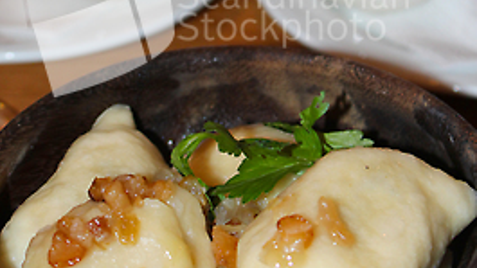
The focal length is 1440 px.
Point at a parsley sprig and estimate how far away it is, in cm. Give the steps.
Pixel: (267, 153)
Edge pixels: (179, 171), (360, 132)
Size in pixels = √((360 − 179)² + (171 − 132)²) = 185 px
Real size ≈ 5.7 cm
Distance from the camera = focal length × real size ÷ size in pixels = 1440 × 5.7 ÷ 185 = 44.4 cm
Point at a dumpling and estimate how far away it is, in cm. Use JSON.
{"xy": [119, 267], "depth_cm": 41.3}
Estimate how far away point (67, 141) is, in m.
0.458
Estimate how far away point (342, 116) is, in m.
0.457
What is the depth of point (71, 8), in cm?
59.5
